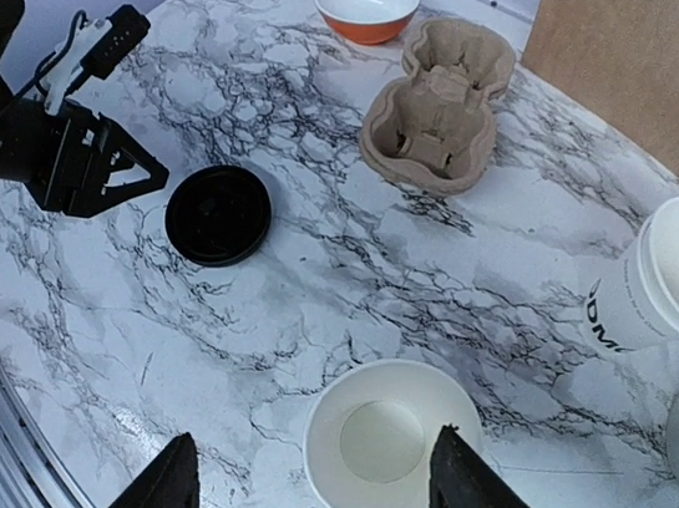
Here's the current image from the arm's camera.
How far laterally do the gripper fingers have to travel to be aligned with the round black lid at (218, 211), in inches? 3.1 in to the left
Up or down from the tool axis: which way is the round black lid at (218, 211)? down
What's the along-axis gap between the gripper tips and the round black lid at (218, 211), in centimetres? 28.4 cm
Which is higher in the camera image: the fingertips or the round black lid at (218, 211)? the round black lid at (218, 211)
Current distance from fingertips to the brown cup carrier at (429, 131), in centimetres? 33.6 cm
